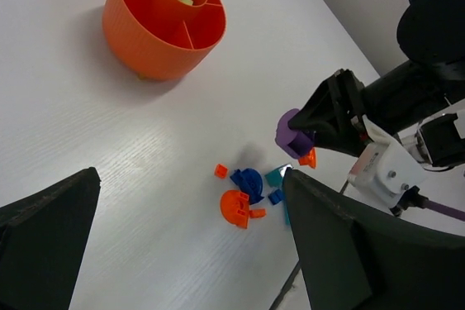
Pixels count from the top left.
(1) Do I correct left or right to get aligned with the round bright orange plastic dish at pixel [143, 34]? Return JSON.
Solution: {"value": "left"}
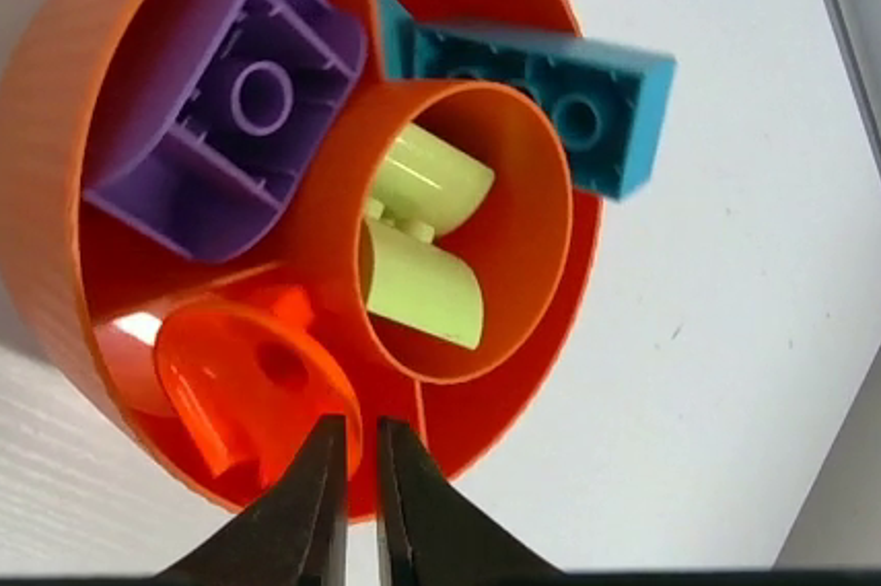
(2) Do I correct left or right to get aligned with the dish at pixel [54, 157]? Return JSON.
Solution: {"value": "left"}
